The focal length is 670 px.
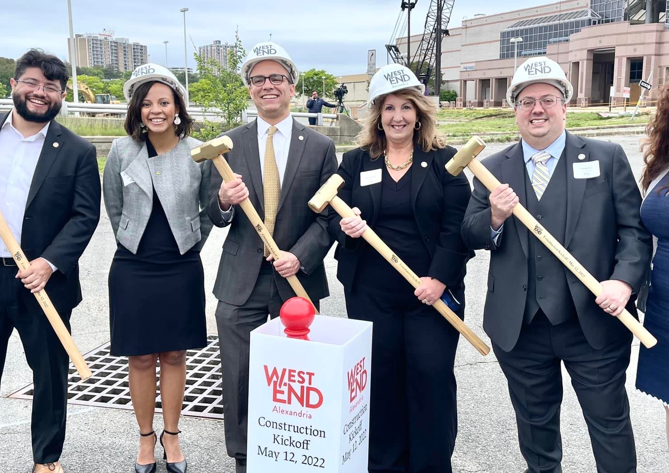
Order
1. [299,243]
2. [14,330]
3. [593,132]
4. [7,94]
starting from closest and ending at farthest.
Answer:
[299,243]
[14,330]
[593,132]
[7,94]

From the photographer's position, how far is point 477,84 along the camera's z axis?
244ft

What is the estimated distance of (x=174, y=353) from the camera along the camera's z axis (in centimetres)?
379

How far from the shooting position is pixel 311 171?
361 cm

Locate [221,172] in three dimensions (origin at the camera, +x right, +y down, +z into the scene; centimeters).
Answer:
(-56, -32, 336)

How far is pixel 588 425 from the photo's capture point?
10.2 ft

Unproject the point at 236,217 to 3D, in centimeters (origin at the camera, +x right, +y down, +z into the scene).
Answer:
(-52, -10, 361)

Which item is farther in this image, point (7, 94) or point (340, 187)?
point (7, 94)

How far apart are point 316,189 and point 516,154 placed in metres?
1.07

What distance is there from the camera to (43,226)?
3.59 meters

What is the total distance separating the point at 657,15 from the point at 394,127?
216 ft

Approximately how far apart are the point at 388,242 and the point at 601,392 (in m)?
1.23

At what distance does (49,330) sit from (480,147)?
2.45m

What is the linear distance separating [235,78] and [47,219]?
11.5 m

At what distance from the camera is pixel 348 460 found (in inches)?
102

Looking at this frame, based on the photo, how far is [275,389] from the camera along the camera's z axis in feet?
8.38

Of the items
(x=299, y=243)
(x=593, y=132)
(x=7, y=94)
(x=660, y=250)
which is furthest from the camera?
(x=7, y=94)

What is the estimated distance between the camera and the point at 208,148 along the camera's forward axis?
10.8 feet

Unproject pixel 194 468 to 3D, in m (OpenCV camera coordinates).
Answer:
(-0.78, 1.29, 3.75)

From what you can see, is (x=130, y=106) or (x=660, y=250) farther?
(x=130, y=106)

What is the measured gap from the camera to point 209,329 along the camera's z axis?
5974 millimetres

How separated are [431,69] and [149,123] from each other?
65.9 metres

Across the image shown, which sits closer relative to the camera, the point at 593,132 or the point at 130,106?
the point at 130,106
